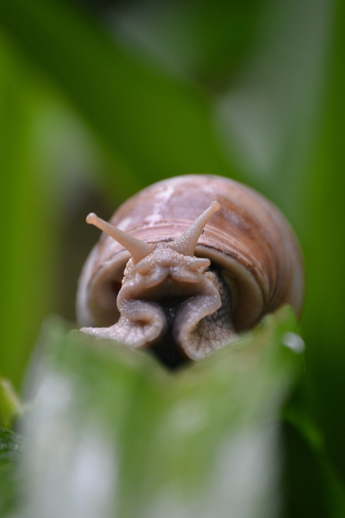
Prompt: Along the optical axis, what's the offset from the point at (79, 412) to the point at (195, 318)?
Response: It's 3.8 cm deeper.

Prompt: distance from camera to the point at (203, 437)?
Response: That's 7.6 cm.

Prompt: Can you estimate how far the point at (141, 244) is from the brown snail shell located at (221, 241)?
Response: roughly 1.3 cm

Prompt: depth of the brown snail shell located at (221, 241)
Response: Its depth is about 12.2 cm.

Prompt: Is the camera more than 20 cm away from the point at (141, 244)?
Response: no

